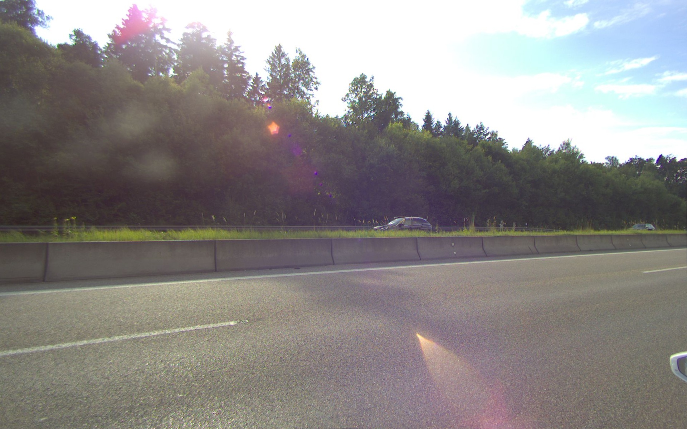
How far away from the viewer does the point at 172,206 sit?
28.6m

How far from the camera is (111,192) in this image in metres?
26.4

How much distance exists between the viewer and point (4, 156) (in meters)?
23.4

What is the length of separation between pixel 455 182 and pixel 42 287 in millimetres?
39465

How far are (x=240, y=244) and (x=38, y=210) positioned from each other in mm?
23404

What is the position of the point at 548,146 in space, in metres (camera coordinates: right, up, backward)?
(41.54, 13.96, -72.36)

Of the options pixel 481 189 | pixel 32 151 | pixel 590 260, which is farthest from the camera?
pixel 481 189

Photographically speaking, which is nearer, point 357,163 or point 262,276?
point 262,276

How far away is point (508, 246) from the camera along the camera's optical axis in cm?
1537

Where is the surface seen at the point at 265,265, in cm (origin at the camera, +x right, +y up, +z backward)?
(-227, -131, -995)

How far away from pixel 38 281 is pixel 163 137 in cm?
2152

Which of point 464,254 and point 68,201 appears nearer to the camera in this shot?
point 464,254

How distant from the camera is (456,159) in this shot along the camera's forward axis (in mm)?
44444

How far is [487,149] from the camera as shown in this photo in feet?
166

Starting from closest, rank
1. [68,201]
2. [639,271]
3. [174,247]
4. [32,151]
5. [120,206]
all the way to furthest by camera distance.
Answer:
[174,247]
[639,271]
[32,151]
[68,201]
[120,206]

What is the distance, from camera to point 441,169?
4324 centimetres

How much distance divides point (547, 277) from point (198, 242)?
9016 millimetres

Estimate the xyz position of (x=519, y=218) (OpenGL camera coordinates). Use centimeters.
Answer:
(2548, -14, -5188)

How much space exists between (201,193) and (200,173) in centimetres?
514

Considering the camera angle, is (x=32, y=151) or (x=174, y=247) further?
(x=32, y=151)

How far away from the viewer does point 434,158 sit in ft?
147

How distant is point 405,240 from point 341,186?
25.1m

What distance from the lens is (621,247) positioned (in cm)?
1831
